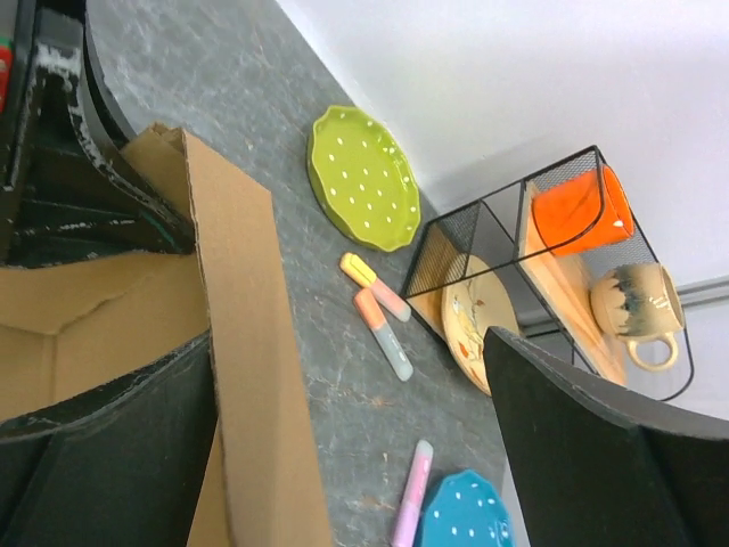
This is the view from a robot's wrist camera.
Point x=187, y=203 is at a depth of 20.1 cm.
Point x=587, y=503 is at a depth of 8.3 cm.
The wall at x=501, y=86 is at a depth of 56.6 cm.
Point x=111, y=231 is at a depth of 18.8 cm.
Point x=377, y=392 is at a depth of 49.4 cm.
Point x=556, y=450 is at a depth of 9.5 cm.
